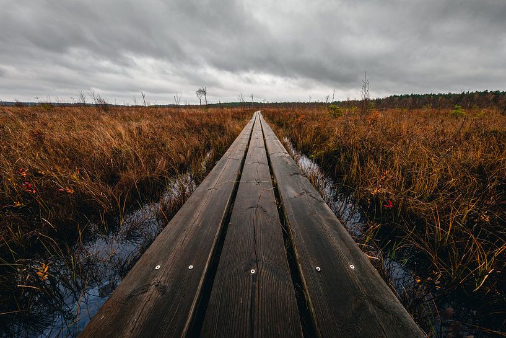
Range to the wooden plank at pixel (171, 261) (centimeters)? ~85.2cm
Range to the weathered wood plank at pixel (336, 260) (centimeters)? ~85.7cm
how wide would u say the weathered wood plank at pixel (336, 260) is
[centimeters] ~24.0cm
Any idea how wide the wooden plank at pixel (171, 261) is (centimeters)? ~23.8cm
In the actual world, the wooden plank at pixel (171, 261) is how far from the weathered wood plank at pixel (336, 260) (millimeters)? ~664mm
